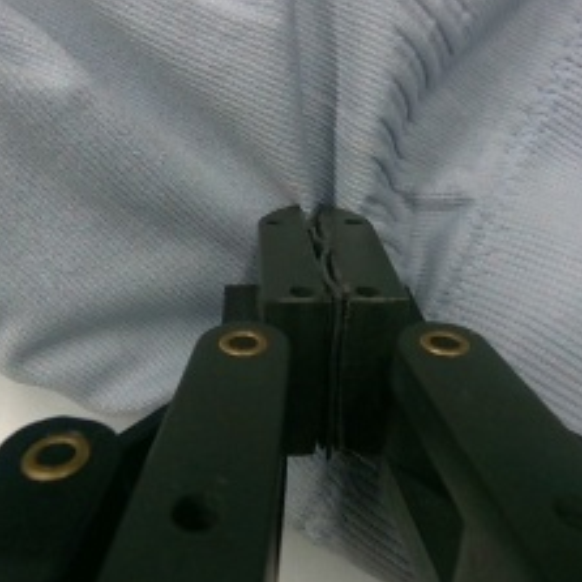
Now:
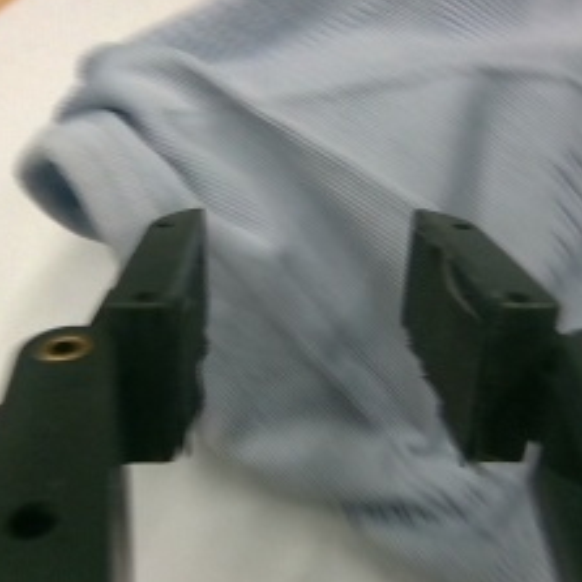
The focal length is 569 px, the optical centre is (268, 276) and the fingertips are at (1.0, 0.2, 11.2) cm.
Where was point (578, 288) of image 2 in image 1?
[447, 92]
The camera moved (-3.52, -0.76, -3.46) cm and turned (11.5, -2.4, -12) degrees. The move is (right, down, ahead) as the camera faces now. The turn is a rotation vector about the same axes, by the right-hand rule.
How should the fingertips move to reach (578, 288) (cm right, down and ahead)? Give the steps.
In image 1: (447, 92)
Lens distortion: small
Without the rotation = (447, 92) rotated by (-11.5, 2.4, 12) degrees = (488, 251)
Disparity in x = 488 − 578 = -90 px
Pixels from centre = 488 − 268 = 220 px
Depth = (focal length × move right − pixels from centre × move ahead) / disparity = (569 × (-3.52) − 220 × (-3.46)) / (-90) = (-2002.88 − (-761.2)) / (-90) = -1241.68 / (-90) = 13.8 cm
Right of the camera = (x − centre x) × depth / focal length = (578 − 268) × 13.8 / 569 = 7.5 cm
Down from the camera = (y − centre y) × depth / focal length = (288 − 276) × 13.8 / 569 = 0.3 cm
Offset = (right, down, depth) − fingertips = (7.5, 0.3, 13.8) − (1.0, 0.2, 11.2) = (6.5, 0.1, 2.6) cm
Between the fingers? no
